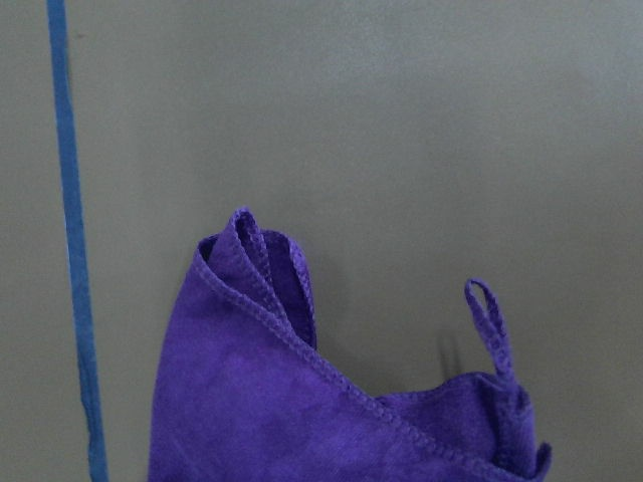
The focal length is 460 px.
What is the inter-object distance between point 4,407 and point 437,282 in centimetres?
23.1

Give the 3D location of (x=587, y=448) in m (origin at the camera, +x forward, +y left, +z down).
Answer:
(0.215, -0.123, 0.097)

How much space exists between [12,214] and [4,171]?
2.3 cm

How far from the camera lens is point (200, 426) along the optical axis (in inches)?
7.75

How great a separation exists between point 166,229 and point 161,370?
6.8cm

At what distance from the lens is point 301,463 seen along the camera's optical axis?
0.180 m

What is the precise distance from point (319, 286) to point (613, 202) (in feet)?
0.461

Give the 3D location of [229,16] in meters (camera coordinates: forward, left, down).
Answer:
(0.226, 0.045, -0.109)

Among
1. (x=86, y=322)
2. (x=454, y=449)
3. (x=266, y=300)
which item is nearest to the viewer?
(x=454, y=449)

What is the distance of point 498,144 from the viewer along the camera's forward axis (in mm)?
216

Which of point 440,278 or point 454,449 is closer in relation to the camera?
point 454,449

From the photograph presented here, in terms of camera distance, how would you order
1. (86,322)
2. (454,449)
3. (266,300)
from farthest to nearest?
(86,322), (266,300), (454,449)

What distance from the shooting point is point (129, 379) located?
0.234 meters

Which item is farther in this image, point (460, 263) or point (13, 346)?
point (13, 346)

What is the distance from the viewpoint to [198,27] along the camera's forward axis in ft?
0.748

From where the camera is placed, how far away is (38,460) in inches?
9.44

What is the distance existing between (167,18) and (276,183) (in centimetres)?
9.9

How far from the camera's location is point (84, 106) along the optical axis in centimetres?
23.4

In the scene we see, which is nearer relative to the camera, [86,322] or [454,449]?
[454,449]

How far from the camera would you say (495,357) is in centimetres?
21.3

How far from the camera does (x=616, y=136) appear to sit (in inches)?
8.32

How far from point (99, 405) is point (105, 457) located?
0.027m

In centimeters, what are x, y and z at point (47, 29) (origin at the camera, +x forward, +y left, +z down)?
(23.6, 14.0, -10.7)
